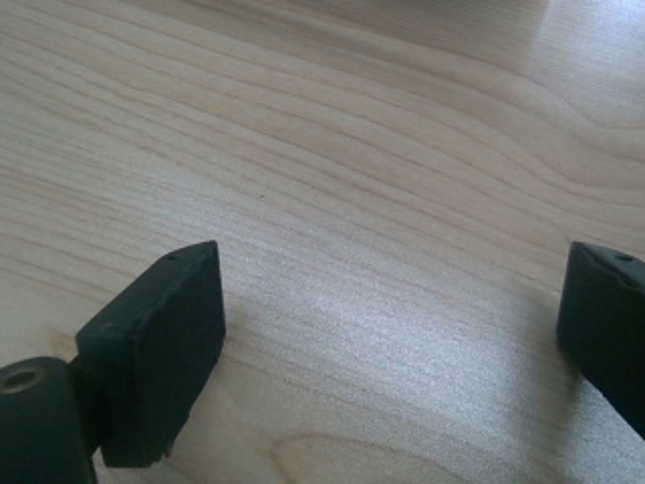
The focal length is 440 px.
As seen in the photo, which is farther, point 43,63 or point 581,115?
point 43,63

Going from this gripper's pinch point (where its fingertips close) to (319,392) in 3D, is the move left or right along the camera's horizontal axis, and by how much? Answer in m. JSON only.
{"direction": "left", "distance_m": 0.018}

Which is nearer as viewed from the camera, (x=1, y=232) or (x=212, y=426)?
(x=212, y=426)

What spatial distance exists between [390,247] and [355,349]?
0.093 feet

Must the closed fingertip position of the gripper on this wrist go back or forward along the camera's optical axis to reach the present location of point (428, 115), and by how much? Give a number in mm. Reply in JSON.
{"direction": "forward", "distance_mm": 23}

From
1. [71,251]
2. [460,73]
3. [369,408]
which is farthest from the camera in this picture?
[460,73]

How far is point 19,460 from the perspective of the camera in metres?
0.05

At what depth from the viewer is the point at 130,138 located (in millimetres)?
137

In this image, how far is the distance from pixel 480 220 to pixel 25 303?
118mm

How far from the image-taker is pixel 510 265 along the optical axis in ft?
0.36

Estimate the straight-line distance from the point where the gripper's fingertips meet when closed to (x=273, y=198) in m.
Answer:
0.04

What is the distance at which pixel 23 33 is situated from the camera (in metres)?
0.17

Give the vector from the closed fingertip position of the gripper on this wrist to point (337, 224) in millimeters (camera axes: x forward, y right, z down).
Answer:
(7, -13, -11)

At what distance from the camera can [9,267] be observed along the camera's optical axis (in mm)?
119

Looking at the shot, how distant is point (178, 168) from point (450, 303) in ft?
0.28

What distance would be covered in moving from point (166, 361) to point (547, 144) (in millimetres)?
118

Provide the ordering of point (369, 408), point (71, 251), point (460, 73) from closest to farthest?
point (369, 408) → point (71, 251) → point (460, 73)

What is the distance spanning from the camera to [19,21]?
6.62 inches

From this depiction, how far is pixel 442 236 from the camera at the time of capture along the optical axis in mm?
114

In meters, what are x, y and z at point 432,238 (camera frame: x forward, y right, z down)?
(0.114, 0.029, -0.001)

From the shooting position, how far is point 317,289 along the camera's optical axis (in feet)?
0.36

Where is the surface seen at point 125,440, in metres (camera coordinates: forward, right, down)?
(0.065, -0.028, 0.028)

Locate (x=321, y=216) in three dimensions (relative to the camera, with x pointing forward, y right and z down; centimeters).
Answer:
(12.0, 0.0, -0.7)

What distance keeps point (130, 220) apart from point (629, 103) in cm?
15.5

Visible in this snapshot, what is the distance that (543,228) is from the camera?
11.3 centimetres

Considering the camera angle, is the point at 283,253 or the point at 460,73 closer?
the point at 283,253

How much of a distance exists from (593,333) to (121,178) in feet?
0.41
